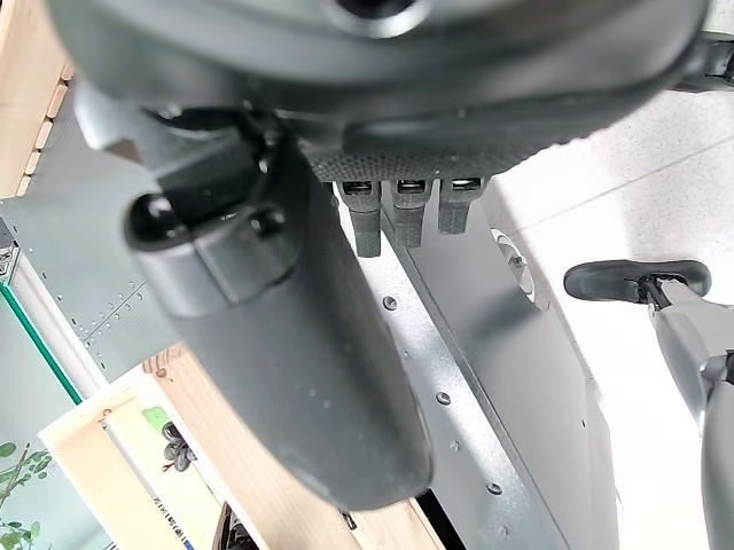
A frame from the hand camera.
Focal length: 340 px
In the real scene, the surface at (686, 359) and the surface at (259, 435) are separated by 43cm, point to point.
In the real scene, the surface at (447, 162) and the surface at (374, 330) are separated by 4cm, point to point.
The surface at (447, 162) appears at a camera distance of 7cm.
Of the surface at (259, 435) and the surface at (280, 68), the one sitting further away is the surface at (259, 435).
